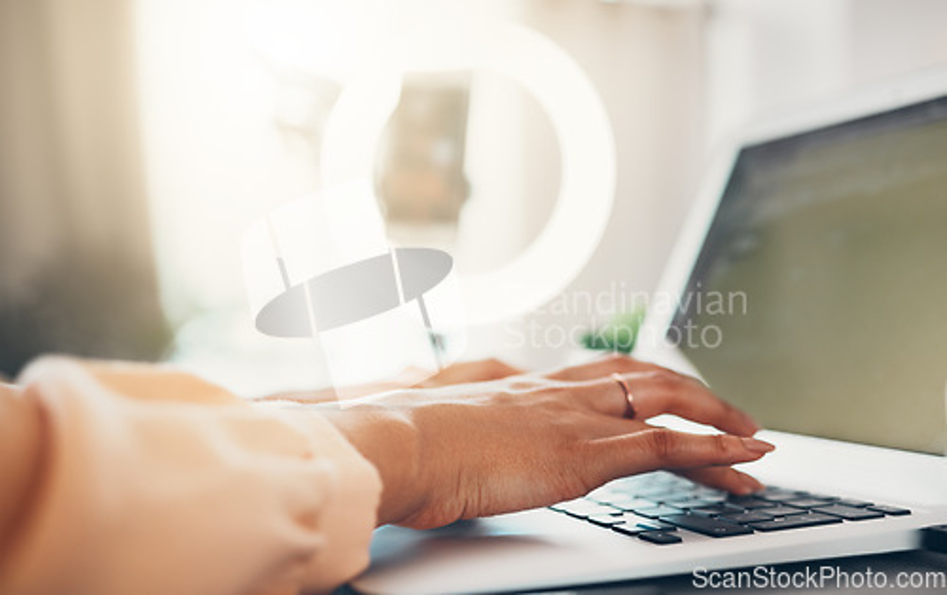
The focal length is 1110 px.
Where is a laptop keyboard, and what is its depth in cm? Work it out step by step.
Position in the image: (709, 510)
Edges: (550, 506), (906, 514)
Size in pixels = √((906 − 550)² + (514 − 506)²) = 356 px
Actual size ≈ 17.0 cm
Distance = focal length × actual size ÷ size in pixels = 1110 × 17.0 ÷ 356 = 53.0 cm
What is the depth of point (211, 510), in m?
0.405
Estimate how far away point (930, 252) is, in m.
0.606
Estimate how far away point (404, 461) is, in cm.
48.0
